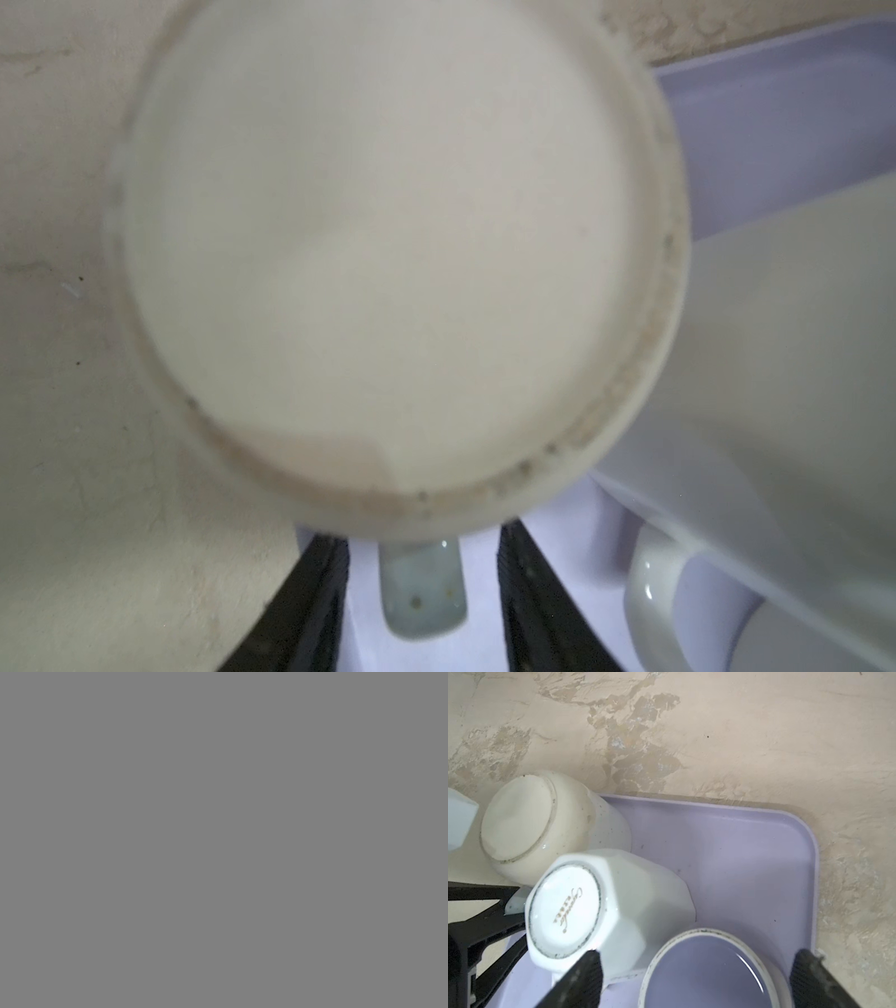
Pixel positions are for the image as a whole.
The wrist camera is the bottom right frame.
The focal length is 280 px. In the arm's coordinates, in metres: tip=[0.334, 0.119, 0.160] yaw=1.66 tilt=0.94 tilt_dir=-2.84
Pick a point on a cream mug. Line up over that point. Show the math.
Cream mug: pixel (545, 823)
Going straight down, the gripper lands at: (723, 963)
Offset right in the picture ≈ -0.122 m
Offset up in the picture ≈ 0.082 m
Picture right, in the arm's axes = (cos(yaw), sin(yaw)) = (cos(1.66), sin(1.66)) = (-0.089, 0.996)
Picture up, in the arm's axes = (-sin(yaw), cos(yaw)) = (-0.996, -0.089)
Move = offset right * picture right + offset up * picture up = -0.122 * (-0.089, 0.996) + 0.082 * (-0.996, -0.089) = (-0.071, -0.129) m
Target = tip + move = (0.334, 0.119) + (-0.071, -0.129) = (0.263, -0.010) m
Length of the move = sqrt((-0.071)^2 + (-0.129)^2) = 0.147 m
Lined up before the move (within 0.02 m)? 0.147 >= 0.02, so no
